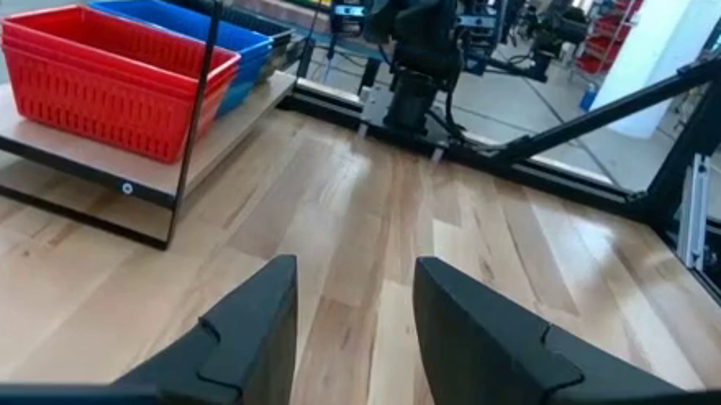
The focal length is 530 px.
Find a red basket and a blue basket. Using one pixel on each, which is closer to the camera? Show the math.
Red basket: at (104, 71), depth ~ 37.3 cm
Blue basket: at (179, 15), depth ~ 57.4 cm
Compare the depths: 37.3 < 57.4
Closer to the camera: red basket
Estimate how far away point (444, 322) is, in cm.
8.6
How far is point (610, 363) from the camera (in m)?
0.064
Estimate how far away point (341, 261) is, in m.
0.445
